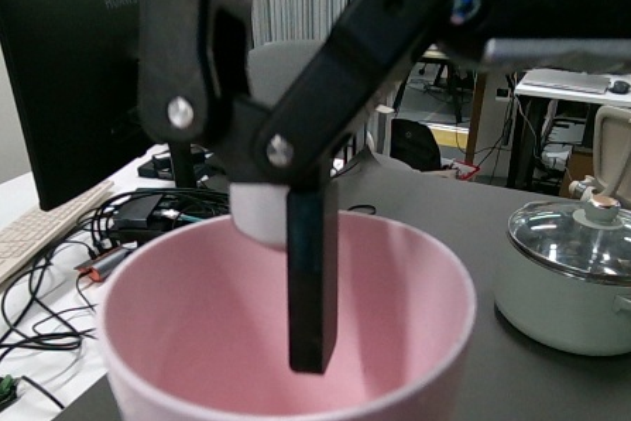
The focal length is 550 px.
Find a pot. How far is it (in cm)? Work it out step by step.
Position in the image: (589, 269)
Edge pixels: (569, 350), (607, 198)
Span in the image = √((607 − 569)² + (350 − 198)²) = 157 px
Actual span ≈ 21.4 cm
Distance from the camera = focal length × actual span ÷ span in the image = 550 × 21.4 ÷ 157 = 75.0 cm
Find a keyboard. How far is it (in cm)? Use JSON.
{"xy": [6, 252], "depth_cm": 96.7}
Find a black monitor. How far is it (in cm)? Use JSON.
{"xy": [65, 21], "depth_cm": 78.6}
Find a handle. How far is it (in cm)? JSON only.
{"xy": [621, 304], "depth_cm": 68.3}
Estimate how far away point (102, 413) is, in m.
0.669
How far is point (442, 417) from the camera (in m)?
0.092
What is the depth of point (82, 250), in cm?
100.9
